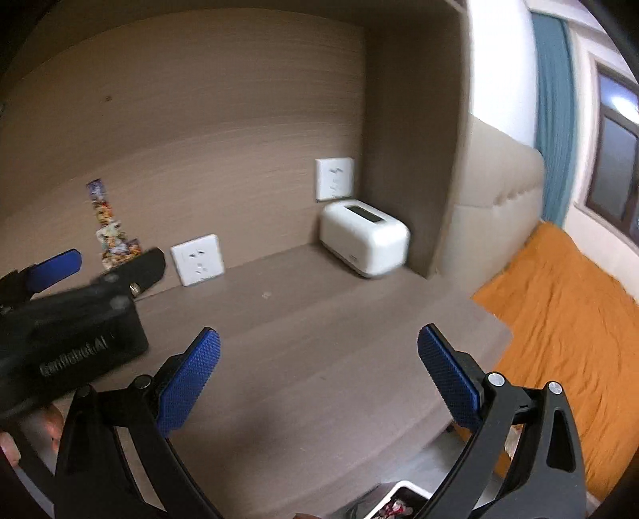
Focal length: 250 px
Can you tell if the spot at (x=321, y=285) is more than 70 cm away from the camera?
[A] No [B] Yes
A
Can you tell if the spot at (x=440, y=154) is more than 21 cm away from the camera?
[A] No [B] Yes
B
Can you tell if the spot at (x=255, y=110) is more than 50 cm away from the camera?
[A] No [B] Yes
A
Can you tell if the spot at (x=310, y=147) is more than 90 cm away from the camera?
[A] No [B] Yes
A
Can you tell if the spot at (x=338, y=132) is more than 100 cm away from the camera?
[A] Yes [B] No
B
